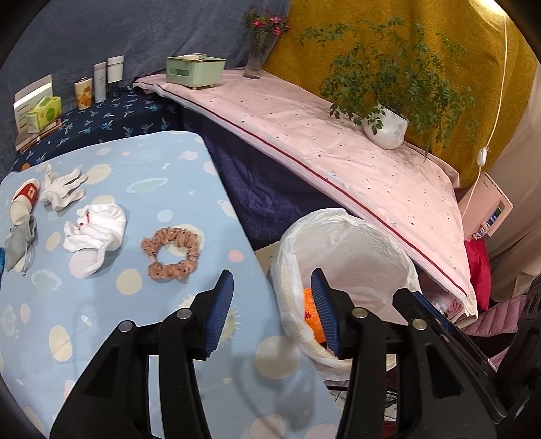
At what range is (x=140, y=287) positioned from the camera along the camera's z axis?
19.4 centimetres

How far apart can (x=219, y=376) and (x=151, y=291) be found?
117 mm

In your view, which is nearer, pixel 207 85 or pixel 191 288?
pixel 191 288

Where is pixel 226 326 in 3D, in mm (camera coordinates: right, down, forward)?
(-47, 112, 194)

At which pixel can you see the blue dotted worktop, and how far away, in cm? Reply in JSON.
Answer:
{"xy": [135, 188], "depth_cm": 28.5}

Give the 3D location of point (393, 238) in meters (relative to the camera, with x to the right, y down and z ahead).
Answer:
(0.219, 0.035, 0.327)

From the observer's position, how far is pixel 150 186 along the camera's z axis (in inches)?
11.67

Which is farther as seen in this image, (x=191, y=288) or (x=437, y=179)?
(x=437, y=179)

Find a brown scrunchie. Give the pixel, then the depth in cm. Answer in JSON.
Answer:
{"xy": [172, 248], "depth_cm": 24.0}

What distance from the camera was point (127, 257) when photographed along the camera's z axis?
210 millimetres

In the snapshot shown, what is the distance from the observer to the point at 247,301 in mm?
219

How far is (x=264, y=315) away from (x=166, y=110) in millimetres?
773

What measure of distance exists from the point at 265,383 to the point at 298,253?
0.225 m

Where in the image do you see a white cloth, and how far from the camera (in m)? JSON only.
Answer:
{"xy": [98, 229], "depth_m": 0.200}

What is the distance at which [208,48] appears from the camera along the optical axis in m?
0.793

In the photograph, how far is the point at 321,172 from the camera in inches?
15.14

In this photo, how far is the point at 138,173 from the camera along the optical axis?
1.016 feet

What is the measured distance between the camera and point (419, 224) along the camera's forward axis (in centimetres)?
36.3

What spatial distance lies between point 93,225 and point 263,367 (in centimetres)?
26.8

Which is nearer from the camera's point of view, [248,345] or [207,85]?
[248,345]
